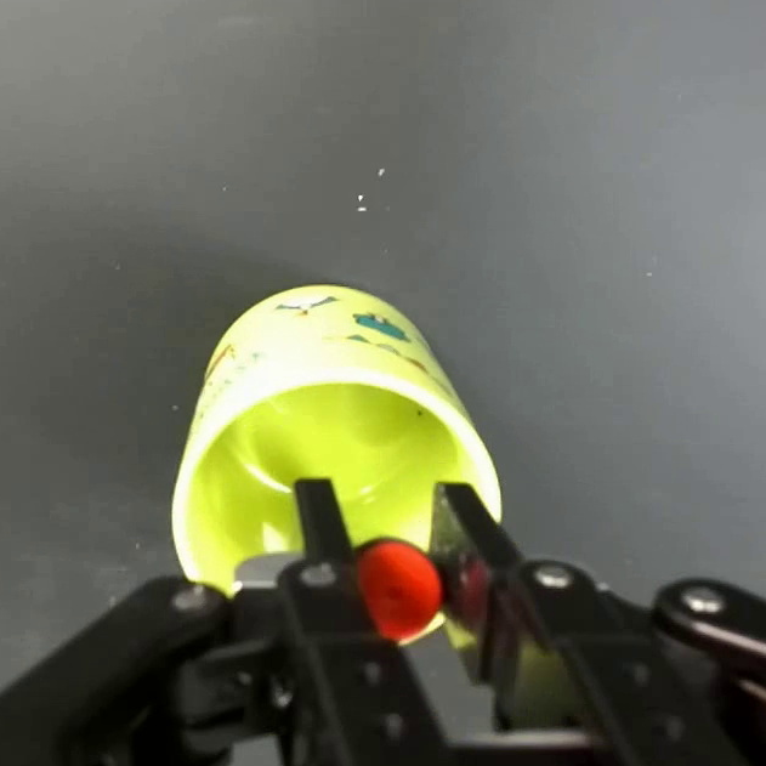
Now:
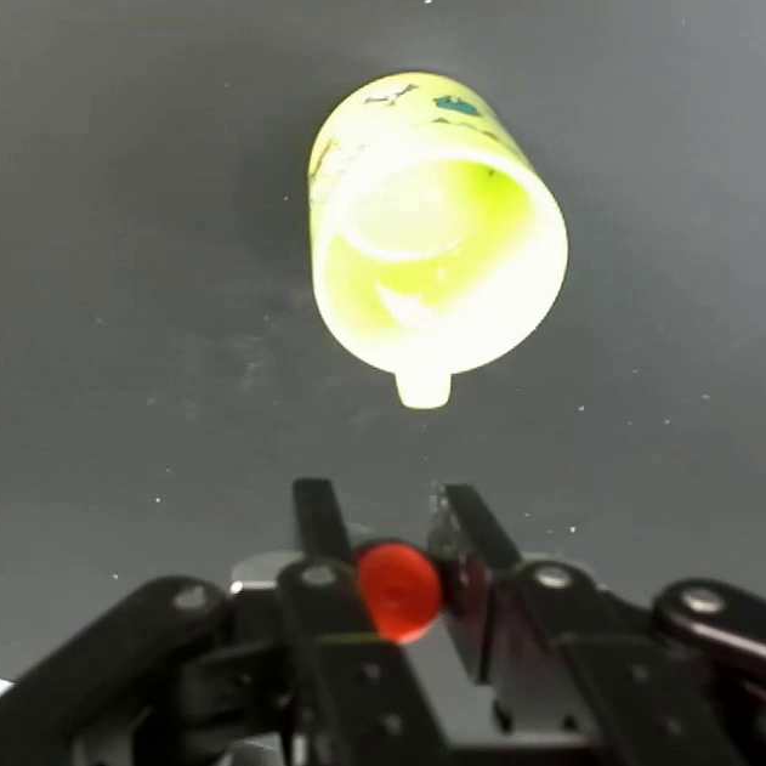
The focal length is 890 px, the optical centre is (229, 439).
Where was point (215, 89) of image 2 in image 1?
[104, 268]
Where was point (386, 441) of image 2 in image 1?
hidden
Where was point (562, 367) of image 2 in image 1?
hidden
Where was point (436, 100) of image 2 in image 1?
[357, 316]
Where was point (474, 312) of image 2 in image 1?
hidden
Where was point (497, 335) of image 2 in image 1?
hidden
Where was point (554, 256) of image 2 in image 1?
hidden
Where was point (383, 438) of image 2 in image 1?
hidden
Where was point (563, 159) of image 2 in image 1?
[502, 411]
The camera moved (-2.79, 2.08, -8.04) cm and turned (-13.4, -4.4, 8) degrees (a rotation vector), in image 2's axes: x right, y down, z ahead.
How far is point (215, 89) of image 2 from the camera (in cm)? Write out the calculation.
Same point in image 1: (104, 268)
Lens distortion: small
Corrected for the turn = (104, 268) rotated by (13.4, 4.4, -8) degrees = (127, 57)
Parallax in x = 127 − 215 = -88 px
Pixels from centre = 127 − 229 = -102 px
Depth = (focal length × move right − pixels from centre × move ahead) / parallax = (890 × (-2.79) − (-102) × (-8.04)) / (-88) = (-2483.1 − 820.08) / (-88) = -3303.18 / (-88) = 37.5 cm
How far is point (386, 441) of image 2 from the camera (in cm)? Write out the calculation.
Same point in image 1: hidden, so can't triangulate
Estimated depth ≈ 48.5 cm
